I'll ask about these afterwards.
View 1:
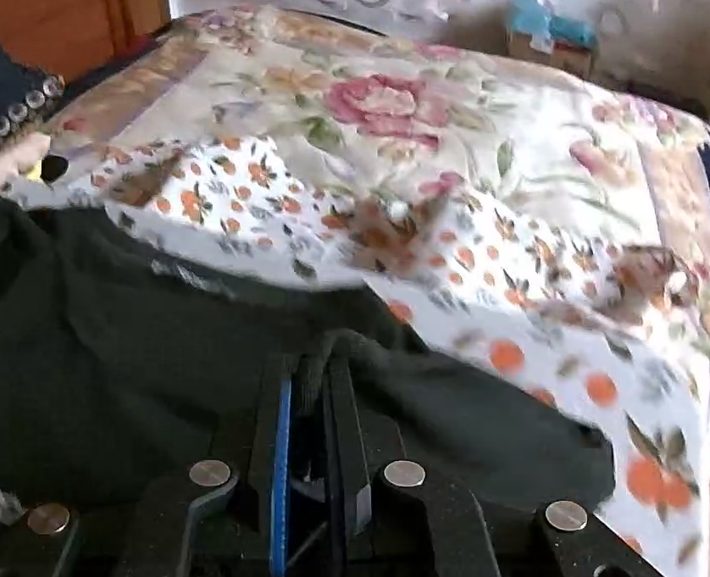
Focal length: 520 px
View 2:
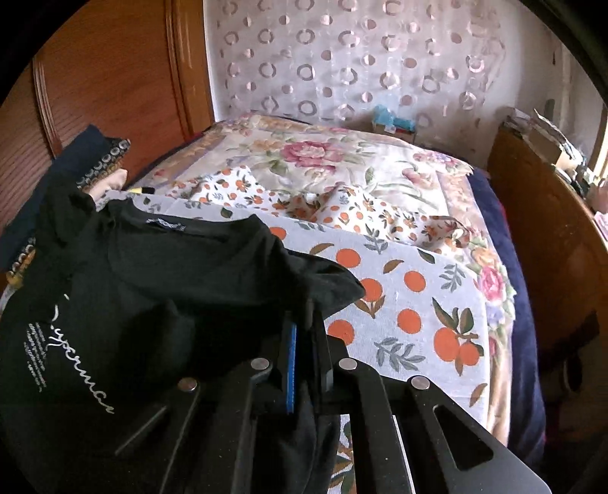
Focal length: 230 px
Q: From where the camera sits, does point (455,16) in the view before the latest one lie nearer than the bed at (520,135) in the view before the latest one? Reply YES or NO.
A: NO
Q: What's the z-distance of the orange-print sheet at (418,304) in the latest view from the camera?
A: 6.4 inches or so.
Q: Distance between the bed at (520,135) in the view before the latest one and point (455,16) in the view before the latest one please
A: I'd say 41.5 inches.
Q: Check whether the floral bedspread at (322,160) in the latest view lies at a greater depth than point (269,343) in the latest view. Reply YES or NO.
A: YES
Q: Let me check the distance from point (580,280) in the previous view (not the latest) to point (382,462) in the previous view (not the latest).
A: About 22.1 inches.
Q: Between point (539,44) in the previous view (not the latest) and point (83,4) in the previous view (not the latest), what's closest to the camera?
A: Point (83,4) in the previous view (not the latest) is in front.
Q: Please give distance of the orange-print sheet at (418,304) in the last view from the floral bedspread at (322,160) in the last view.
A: Estimated: 27.0 inches.
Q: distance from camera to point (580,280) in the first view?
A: Approximately 22.8 inches.
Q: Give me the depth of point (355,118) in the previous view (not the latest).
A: Looks like 33.2 inches.
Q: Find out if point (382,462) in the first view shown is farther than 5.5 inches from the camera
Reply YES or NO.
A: NO
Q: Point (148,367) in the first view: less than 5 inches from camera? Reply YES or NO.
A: NO
